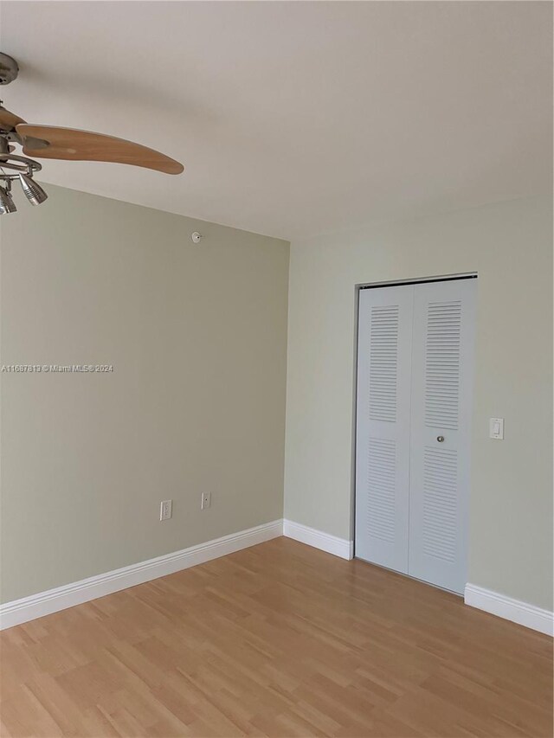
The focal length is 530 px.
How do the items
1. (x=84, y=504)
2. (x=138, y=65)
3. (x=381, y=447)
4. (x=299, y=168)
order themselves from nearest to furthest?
(x=138, y=65) → (x=299, y=168) → (x=84, y=504) → (x=381, y=447)

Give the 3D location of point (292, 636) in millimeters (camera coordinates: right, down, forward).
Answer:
(79, 1387, 2738)

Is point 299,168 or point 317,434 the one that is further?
point 317,434

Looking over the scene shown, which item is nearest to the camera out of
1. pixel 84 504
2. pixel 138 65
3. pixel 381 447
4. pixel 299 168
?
pixel 138 65

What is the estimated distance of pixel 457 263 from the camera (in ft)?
10.3

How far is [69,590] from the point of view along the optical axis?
2975 millimetres

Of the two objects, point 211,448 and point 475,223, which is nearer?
point 475,223

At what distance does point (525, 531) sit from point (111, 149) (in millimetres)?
2721

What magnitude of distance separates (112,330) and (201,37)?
1.92 m

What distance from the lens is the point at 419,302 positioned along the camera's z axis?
11.1 ft

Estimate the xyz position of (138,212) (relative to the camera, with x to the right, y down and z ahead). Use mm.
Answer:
(-838, -951, 3205)

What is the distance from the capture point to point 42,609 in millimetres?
2879

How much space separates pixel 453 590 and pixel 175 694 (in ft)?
5.91

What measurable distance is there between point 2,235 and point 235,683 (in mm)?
2423

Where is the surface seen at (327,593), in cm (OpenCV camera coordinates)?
(31, 137, 323)

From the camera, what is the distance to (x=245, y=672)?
242 centimetres

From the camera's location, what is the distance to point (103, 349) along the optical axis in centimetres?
307

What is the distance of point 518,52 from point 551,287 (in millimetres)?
1514

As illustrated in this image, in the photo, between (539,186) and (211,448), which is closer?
(539,186)

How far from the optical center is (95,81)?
5.78 feet

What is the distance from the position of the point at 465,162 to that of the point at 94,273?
2.03 m

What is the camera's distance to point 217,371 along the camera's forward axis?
368cm

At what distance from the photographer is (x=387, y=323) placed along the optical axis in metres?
3.56
